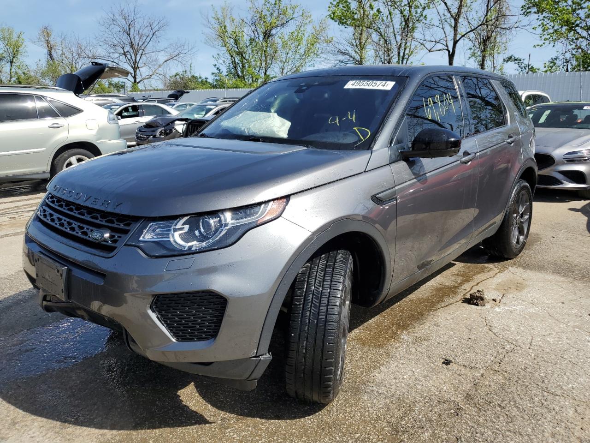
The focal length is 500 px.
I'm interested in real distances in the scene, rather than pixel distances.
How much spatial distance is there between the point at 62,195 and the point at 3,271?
97.9 inches

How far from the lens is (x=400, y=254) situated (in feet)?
9.01

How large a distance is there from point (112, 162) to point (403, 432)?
1.94 meters

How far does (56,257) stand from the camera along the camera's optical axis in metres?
2.25

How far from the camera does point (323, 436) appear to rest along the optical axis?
2.22 m

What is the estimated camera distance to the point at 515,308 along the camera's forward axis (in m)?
3.60

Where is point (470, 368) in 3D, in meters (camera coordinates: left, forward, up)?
(-0.98, 2.77, -0.82)

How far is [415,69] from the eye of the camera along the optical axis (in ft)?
10.4

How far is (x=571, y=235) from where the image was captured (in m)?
5.62

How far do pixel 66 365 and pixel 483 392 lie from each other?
2275 millimetres

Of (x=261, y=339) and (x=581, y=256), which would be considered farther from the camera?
(x=581, y=256)

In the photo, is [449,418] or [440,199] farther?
[440,199]

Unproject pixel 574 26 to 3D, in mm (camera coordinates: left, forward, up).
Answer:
(-15230, 27094, 10653)

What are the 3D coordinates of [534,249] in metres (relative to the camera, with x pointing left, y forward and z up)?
(-2.45, 5.06, -0.29)

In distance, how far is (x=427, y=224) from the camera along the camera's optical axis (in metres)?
2.94

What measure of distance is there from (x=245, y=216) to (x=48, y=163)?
6824 millimetres

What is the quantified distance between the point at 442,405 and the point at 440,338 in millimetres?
742

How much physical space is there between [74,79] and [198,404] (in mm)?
8312

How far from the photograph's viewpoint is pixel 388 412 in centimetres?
238

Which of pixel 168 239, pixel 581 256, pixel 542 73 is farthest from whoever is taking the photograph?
pixel 542 73

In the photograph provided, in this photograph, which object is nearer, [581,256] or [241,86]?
[581,256]

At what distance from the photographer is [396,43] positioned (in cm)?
2503

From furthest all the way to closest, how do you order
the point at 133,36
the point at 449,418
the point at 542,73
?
the point at 133,36, the point at 542,73, the point at 449,418
